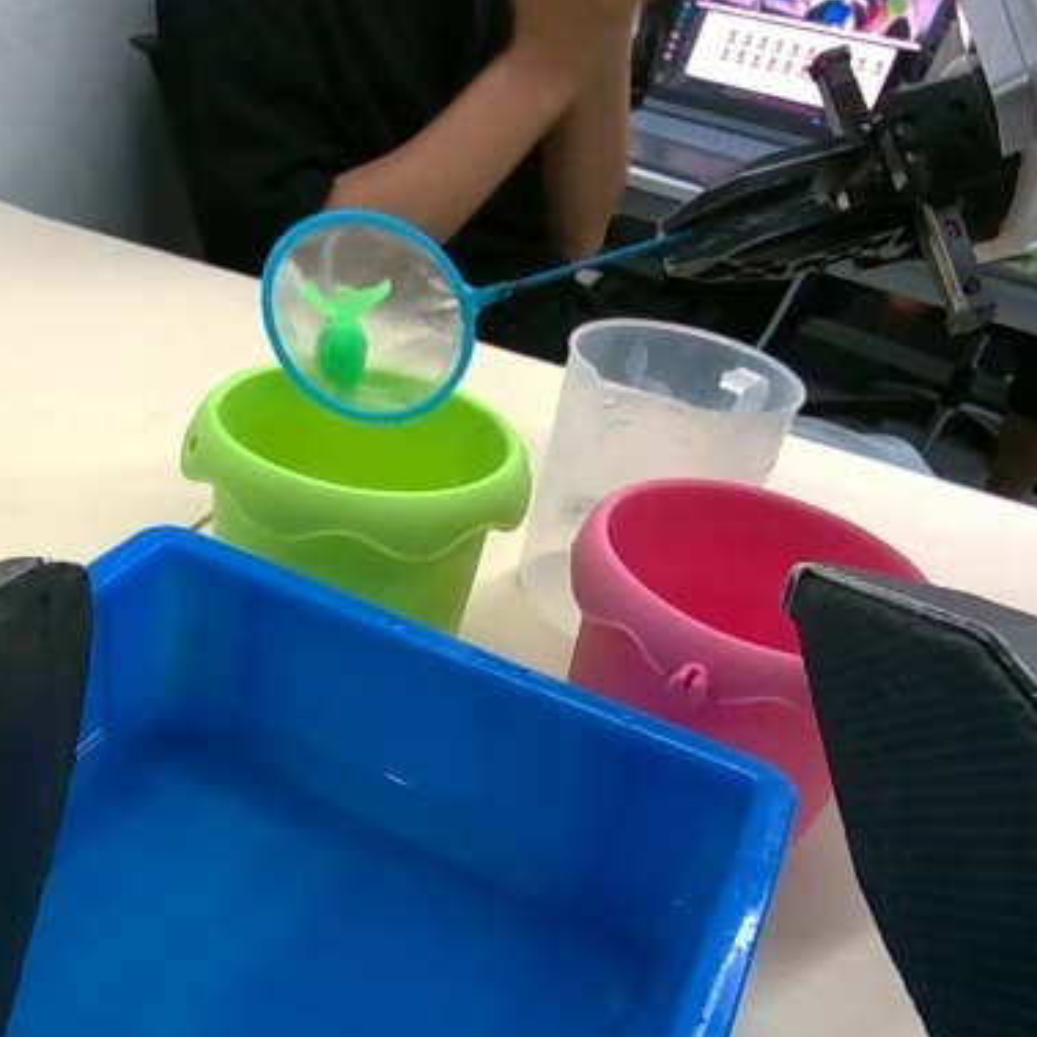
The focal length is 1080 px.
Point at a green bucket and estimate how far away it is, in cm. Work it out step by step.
Position in the image: (379, 514)
Edges: (200, 409), (489, 529)
Size in the image = sqrt((489 - 200)**2 + (529 - 409)**2) = 313 px
Actual size ~ 10.2 cm
Depth = focal length * actual size / size in the image = 1080 * 10.2 / 313 = 35.2 cm
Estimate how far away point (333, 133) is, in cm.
89.9
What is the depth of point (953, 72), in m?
0.34
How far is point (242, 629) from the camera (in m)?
0.32
